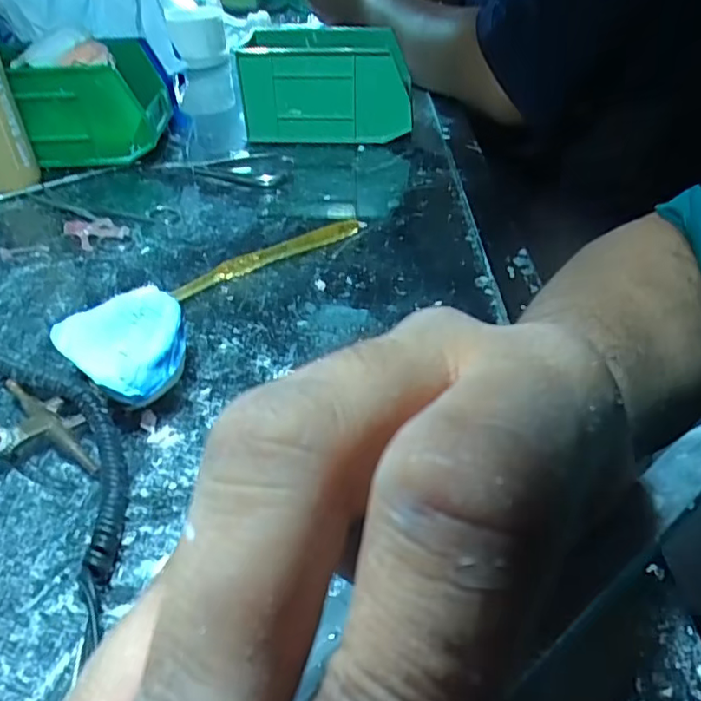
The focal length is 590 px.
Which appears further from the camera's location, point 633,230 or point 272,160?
point 272,160

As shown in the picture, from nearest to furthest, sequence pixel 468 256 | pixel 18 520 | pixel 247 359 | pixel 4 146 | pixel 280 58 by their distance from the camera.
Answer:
pixel 18 520 → pixel 247 359 → pixel 468 256 → pixel 4 146 → pixel 280 58

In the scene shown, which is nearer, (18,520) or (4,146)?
(18,520)

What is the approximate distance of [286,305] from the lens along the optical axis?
37.2cm

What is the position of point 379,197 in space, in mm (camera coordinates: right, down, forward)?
(25, -130, 500)

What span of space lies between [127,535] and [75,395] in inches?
3.07

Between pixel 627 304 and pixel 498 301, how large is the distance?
0.126m

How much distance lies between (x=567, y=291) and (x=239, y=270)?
0.732 ft

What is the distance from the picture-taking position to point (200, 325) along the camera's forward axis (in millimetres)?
357

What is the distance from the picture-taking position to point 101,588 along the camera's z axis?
0.227 metres

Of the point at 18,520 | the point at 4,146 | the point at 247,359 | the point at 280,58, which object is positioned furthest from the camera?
the point at 280,58

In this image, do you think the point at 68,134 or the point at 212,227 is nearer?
the point at 212,227

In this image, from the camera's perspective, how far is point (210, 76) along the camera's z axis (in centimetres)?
79.6

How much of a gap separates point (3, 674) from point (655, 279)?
11.82 inches

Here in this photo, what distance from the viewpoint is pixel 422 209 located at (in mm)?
476

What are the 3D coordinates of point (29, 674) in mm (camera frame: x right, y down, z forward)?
(-110, 112, 203)

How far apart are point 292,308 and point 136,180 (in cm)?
25.4

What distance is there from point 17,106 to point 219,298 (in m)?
0.281

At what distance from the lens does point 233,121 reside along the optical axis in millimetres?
612

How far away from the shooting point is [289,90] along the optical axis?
0.570 metres

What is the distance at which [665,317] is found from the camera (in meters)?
0.251

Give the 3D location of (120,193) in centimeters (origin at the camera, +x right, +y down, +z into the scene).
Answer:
(-19.7, -13.4, 50.4)

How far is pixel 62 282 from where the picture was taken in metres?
0.396
